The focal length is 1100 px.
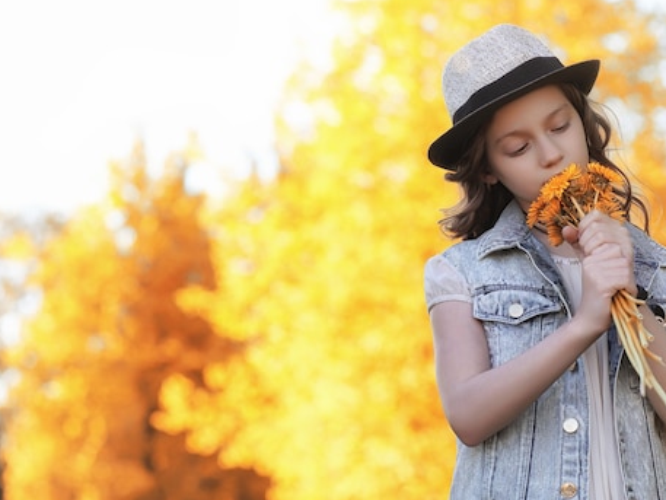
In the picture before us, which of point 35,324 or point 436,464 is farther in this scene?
point 35,324

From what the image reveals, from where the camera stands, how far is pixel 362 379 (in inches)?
324

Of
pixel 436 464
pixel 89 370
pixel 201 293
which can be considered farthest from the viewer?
pixel 89 370

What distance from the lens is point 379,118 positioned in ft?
27.0

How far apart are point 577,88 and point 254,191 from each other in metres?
8.12

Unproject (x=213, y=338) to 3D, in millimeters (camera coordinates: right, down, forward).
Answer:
(-1718, 1278, 15718)

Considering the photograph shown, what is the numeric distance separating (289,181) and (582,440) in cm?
743

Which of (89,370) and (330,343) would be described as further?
(89,370)

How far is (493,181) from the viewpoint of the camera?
2.33 metres

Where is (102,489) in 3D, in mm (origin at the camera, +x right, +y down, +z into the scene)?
(-3157, 3277, 14923)

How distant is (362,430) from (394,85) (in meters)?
2.61

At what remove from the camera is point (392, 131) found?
810 cm

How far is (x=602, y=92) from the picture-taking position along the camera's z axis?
809 cm

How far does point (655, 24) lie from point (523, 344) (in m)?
7.15

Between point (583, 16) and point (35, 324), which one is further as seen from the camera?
point (35, 324)

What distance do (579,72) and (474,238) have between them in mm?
430

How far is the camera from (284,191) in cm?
904

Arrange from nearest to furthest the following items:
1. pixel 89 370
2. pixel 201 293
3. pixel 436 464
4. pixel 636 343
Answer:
pixel 636 343 → pixel 436 464 → pixel 201 293 → pixel 89 370

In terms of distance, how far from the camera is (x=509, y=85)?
2147 mm

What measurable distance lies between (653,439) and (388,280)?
5868 millimetres

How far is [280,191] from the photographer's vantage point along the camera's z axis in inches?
365

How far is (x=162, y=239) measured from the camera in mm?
15403

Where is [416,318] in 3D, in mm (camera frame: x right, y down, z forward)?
(595, 491, 7873)
